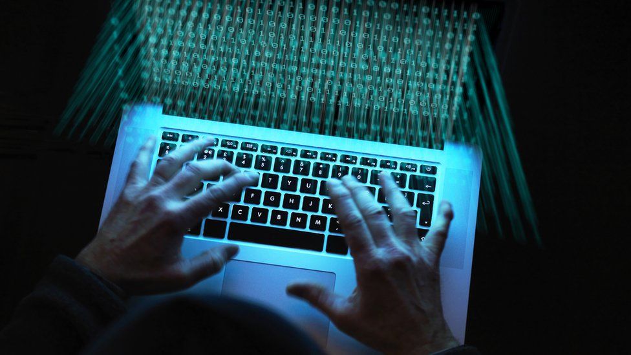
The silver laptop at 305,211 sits 0.544 meters from the camera.
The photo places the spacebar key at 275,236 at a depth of 0.541 meters.
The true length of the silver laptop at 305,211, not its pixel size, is 0.355 meters.
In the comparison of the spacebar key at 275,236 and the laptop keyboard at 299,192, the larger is the laptop keyboard.
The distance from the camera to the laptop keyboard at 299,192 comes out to 0.547 meters.
